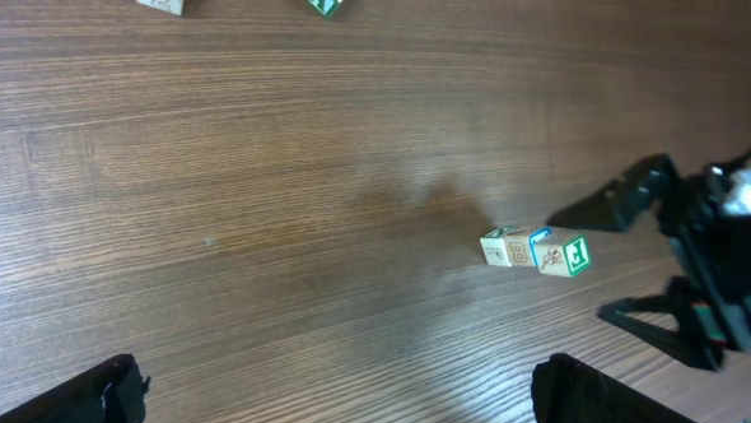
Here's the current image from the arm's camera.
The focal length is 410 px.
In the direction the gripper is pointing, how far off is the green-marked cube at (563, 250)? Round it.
23 cm
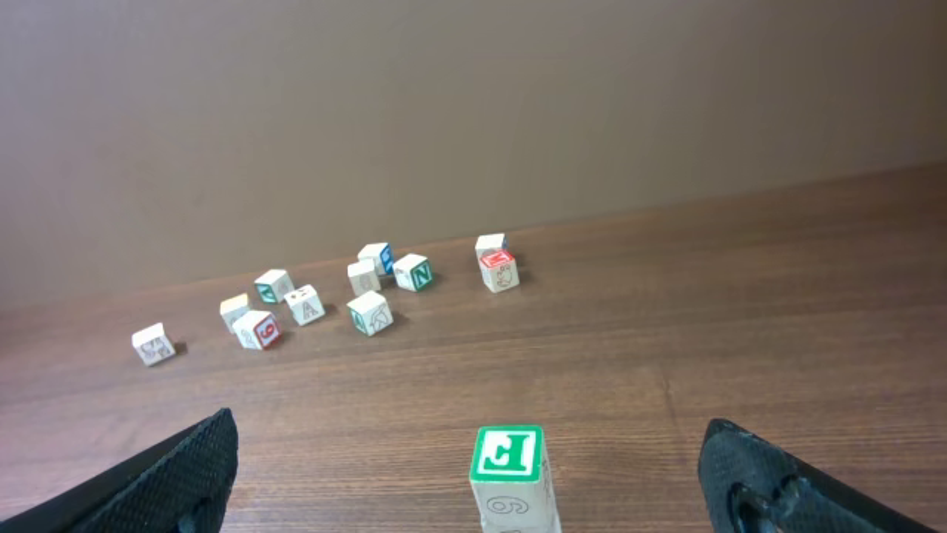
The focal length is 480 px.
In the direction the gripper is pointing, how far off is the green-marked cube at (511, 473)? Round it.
7 cm
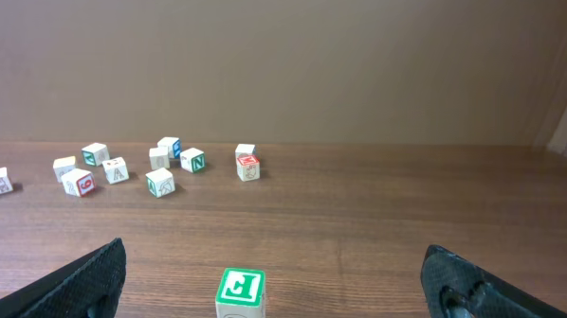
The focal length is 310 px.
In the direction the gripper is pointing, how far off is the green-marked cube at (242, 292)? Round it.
7 cm
